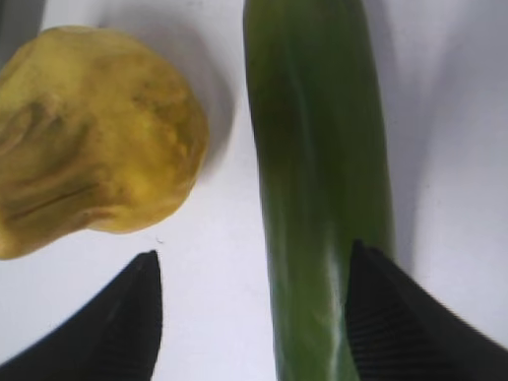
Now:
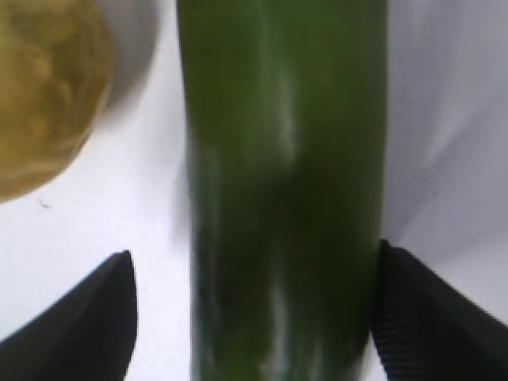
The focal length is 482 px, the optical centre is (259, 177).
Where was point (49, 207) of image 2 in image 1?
[162, 242]
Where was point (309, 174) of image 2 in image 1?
[340, 183]
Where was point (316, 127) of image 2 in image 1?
[340, 153]
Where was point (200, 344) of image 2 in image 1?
[279, 316]
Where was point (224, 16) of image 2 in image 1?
[279, 94]
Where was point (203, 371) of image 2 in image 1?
[283, 336]
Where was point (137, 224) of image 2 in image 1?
[226, 249]
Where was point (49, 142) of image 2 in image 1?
[175, 183]
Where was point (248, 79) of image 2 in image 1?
[296, 129]
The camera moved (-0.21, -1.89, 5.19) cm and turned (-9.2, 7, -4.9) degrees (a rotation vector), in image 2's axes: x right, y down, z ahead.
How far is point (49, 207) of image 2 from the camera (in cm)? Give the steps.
In image 1: (162, 242)
Lens distortion: small
With the camera's turn undone = (162, 242) rotated by (9.2, -7, 4.9) degrees = (98, 154)
Disparity in y = 154 - 207 = -53 px
Pixels from centre = 154 - 177 = -23 px
Depth = (focal length * move down - pixels from centre * move ahead) / disparity = (482 * (-1.89) - (-23) * 5.19) / (-53) = (-910.98 - (-119.37)) / (-53) = -791.61 / (-53) = 14.9 cm
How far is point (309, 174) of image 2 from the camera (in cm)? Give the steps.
In image 1: (340, 183)
Lens distortion: small
With the camera's turn undone = (340, 183) rotated by (9.2, -7, 4.9) degrees = (283, 110)
Disparity in y = 110 - 174 = -64 px
Pixels from centre = 110 - 177 = -67 px
Depth = (focal length * move down - pixels from centre * move ahead) / disparity = (482 * (-1.89) - (-67) * 5.19) / (-64) = (-910.98 - (-347.73)) / (-64) = -563.25 / (-64) = 8.8 cm
